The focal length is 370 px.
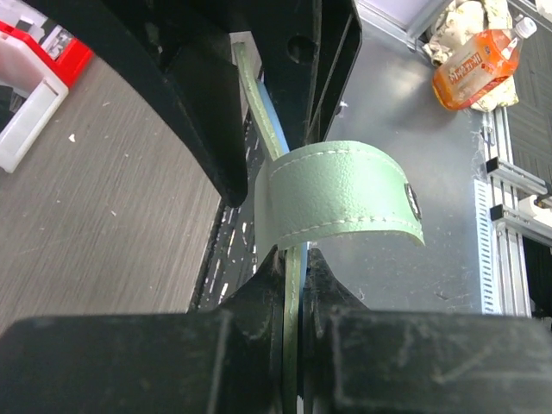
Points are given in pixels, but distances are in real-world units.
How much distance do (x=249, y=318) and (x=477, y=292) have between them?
0.661 m

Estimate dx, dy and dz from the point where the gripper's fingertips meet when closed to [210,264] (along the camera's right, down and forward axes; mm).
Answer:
(-88, 52, 319)

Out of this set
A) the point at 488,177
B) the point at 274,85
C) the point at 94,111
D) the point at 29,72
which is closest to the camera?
the point at 274,85

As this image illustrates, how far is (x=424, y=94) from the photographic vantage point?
767 mm

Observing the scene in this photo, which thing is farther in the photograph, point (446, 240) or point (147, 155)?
point (446, 240)

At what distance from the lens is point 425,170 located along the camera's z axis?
26.87 inches

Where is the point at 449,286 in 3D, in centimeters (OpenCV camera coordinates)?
(29.1, 13.3, 60.2)

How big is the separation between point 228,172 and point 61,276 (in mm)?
333

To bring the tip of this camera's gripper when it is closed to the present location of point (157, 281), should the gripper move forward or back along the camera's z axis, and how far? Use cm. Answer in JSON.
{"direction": "forward", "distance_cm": 28.9}

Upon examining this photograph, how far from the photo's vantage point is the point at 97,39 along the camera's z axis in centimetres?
10.7

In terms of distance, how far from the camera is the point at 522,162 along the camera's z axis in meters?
2.484

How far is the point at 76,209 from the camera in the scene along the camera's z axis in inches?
17.12

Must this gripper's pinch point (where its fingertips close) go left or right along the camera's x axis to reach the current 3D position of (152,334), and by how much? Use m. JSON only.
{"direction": "left", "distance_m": 0.018}

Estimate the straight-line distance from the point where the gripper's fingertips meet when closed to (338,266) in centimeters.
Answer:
39.8

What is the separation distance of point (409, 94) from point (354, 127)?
0.188 meters

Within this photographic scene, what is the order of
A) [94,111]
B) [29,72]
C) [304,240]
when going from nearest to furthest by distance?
[304,240] → [29,72] → [94,111]

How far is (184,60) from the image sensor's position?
0.407 feet

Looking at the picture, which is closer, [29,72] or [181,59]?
[181,59]

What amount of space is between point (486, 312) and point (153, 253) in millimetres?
549

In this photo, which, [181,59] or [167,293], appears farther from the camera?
[167,293]

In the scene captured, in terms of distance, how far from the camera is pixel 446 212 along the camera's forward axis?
66.2cm

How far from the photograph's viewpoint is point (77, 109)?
1.565ft

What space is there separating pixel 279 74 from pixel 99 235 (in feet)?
1.270

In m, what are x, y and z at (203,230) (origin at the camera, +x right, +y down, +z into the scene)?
(-0.092, 0.030, 0.481)

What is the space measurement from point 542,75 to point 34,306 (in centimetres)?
396.8

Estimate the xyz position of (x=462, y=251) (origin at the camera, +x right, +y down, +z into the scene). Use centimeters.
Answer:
(33.5, 7.9, 64.5)

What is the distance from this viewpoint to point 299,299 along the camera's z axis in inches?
3.66
